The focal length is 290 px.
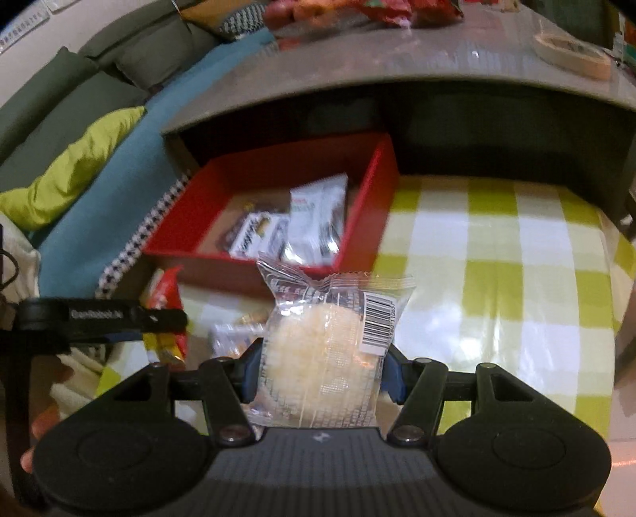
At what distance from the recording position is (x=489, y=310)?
0.716 ft

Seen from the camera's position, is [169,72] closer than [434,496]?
No

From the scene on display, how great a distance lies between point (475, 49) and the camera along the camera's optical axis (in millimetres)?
216

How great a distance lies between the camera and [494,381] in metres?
0.077

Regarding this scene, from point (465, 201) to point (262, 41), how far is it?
0.705 meters

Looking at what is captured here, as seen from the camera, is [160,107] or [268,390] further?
[160,107]

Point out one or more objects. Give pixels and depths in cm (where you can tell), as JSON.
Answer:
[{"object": "clear-wrapped pale round cake", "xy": [318, 350]}, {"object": "red box", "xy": [369, 207], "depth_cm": 25.9}]

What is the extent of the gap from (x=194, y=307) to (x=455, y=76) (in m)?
0.381

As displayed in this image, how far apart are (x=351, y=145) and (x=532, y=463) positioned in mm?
342

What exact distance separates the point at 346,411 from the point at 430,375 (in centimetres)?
5.1

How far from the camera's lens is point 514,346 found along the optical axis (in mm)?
194

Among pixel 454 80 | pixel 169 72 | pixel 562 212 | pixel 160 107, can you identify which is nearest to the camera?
pixel 454 80

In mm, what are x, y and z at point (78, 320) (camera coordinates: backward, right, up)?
(-125, -137, -24)

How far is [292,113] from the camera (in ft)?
1.005

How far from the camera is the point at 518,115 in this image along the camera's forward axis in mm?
206

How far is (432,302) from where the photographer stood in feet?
0.800

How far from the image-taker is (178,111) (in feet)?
1.352

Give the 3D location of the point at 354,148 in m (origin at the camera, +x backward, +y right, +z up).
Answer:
(-0.323, 0.040, 0.151)
